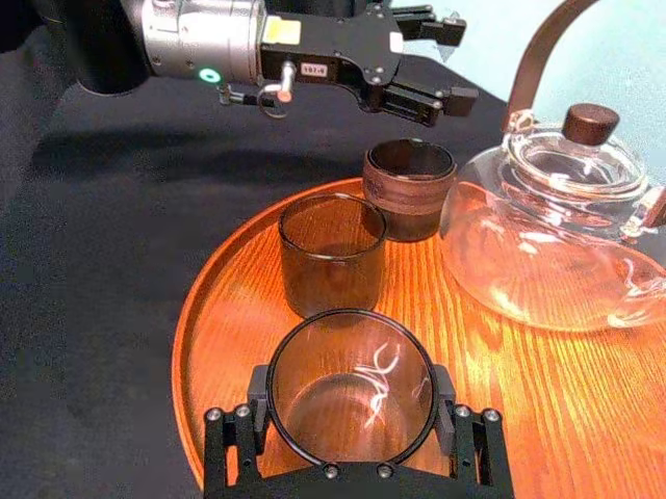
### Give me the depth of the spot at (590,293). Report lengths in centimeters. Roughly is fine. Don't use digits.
twenty-three centimetres

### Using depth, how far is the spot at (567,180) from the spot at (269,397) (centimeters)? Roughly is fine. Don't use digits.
twenty centimetres

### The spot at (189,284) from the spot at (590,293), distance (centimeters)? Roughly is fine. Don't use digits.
twenty-six centimetres

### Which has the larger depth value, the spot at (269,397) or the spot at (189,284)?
the spot at (189,284)

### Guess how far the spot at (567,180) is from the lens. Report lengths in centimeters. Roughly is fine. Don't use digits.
twenty-three centimetres

